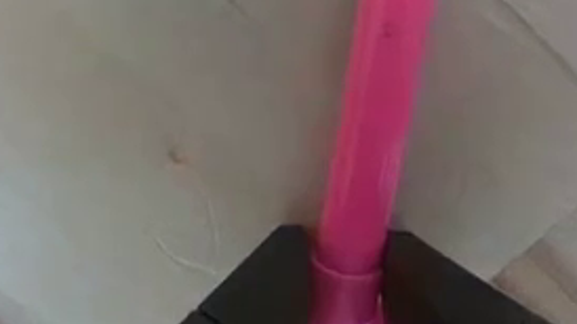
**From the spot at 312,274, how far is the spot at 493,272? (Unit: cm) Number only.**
3.0

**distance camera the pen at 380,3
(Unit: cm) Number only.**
8.9

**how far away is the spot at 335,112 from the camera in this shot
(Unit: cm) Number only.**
10.0

